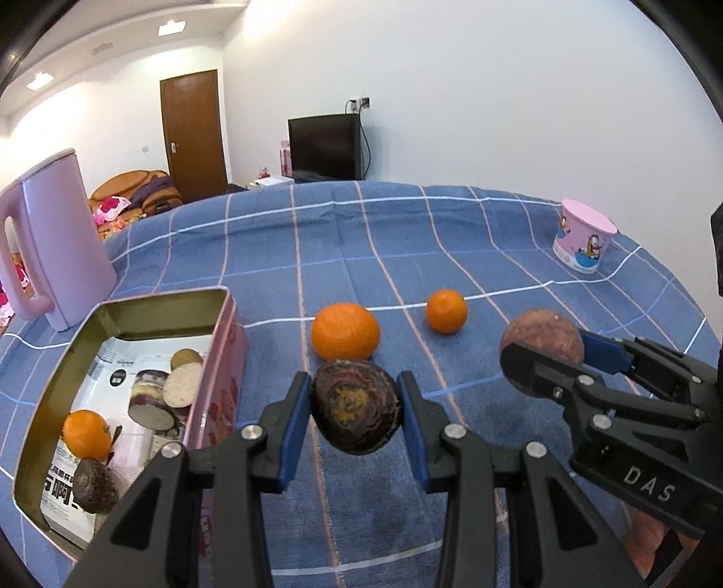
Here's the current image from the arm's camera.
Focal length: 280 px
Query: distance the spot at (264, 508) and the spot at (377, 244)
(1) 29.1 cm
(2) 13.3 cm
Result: (1) 29.1 cm
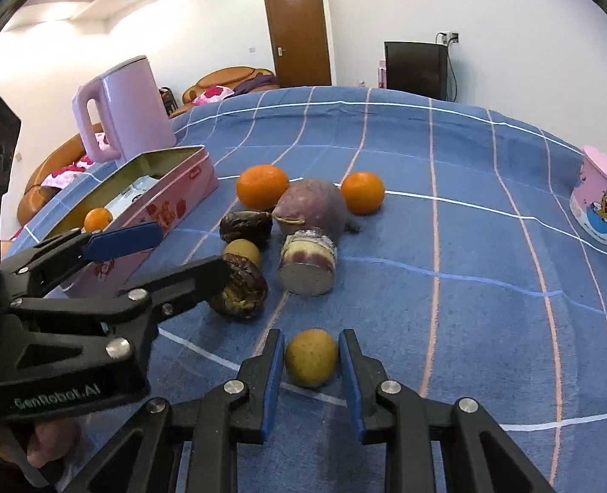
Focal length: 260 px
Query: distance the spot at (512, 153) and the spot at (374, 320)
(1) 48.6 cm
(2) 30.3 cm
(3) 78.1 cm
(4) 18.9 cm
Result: (2) 30.3 cm
